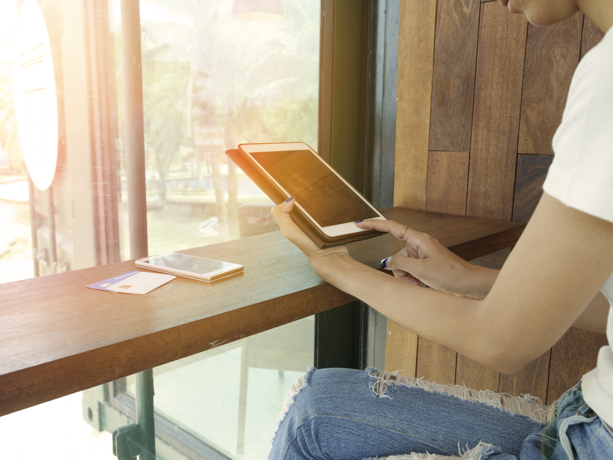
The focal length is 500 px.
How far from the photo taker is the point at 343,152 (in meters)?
1.60

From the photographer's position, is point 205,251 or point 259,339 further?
point 259,339

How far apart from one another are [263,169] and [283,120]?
2.34 ft

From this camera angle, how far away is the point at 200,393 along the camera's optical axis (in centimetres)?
152

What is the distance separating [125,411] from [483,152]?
1174 mm

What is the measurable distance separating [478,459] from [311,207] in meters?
0.45

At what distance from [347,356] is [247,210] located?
63cm

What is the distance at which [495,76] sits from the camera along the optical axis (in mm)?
1259

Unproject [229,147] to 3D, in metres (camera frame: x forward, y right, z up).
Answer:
(1.41, -0.22, 0.23)

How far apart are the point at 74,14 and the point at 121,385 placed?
0.91m

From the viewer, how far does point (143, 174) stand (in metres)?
1.21

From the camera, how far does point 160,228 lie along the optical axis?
1277 mm

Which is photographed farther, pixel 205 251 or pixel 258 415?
pixel 258 415

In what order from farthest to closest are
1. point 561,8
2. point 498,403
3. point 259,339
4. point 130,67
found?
point 259,339, point 130,67, point 498,403, point 561,8

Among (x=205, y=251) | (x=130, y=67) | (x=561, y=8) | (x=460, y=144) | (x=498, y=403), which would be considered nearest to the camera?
(x=561, y=8)

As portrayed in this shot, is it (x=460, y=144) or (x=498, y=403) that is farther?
(x=460, y=144)

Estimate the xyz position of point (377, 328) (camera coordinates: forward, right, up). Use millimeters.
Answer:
(1659, 238, -328)

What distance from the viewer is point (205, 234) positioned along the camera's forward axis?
1.40 m

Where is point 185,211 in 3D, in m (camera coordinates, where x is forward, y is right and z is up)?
(1.34, -0.33, 0.05)

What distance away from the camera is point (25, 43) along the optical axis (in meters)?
0.99

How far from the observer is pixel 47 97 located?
1030 millimetres

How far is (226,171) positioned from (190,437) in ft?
2.72

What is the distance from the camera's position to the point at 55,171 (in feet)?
3.48
